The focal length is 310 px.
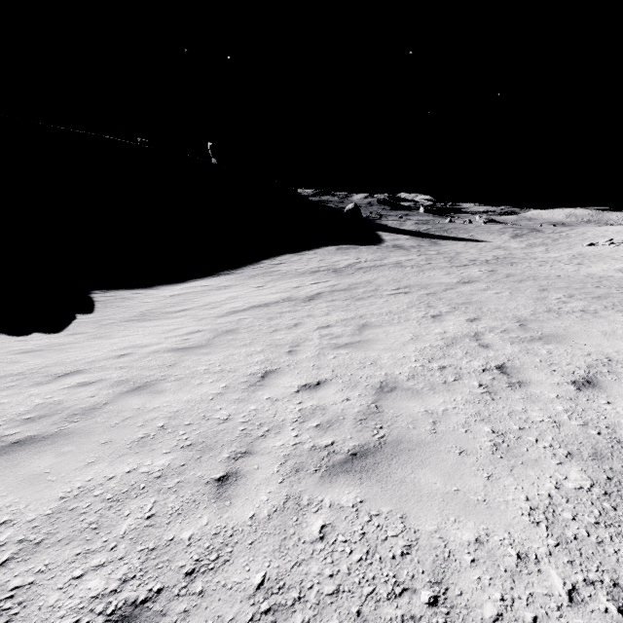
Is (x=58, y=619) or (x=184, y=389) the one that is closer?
(x=58, y=619)

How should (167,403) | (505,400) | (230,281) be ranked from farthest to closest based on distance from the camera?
(230,281) → (167,403) → (505,400)

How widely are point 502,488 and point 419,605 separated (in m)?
1.41

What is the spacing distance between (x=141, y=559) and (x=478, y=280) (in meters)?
16.1

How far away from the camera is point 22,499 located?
9.62 ft

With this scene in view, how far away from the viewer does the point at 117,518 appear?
2.69 meters

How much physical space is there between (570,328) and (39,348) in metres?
13.9

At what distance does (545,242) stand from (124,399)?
150ft

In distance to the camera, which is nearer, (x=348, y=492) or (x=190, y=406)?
(x=348, y=492)

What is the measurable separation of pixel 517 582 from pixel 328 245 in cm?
3865

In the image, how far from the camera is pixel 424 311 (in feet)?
33.3

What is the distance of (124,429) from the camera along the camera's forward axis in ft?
13.4

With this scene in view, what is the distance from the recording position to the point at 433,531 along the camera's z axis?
2.43 metres

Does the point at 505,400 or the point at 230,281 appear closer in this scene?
the point at 505,400

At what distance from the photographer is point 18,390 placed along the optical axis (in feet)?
18.1

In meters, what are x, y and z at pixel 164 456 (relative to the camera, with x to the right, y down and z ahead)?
(-1.67, 1.64, 3.52)

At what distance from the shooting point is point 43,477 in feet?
10.6

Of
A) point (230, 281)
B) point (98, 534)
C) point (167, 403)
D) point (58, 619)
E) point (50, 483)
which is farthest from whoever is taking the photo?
point (230, 281)

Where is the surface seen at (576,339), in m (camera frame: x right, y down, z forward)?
(5.72, 0.60, 6.72)

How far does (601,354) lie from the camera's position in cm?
579

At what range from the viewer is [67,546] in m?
2.44

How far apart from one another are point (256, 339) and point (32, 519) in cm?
594

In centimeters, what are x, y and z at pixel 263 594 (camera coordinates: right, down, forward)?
(-32, 186, 204)
